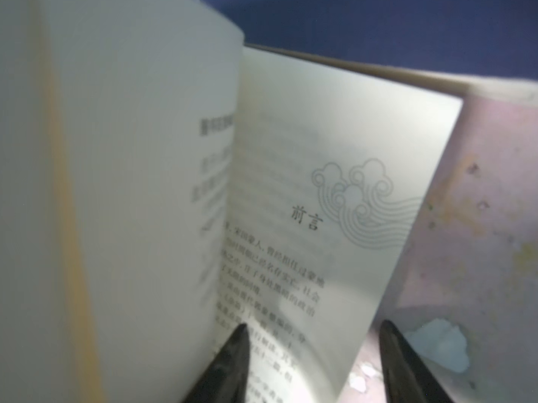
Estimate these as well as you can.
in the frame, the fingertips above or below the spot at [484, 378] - Above.
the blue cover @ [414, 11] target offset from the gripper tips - Right by 3.0 centimeters / up by 9.6 centimeters / forward by 2.1 centimeters.
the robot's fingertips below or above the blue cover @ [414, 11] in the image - Below.
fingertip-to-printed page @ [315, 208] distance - 4.2 centimeters.
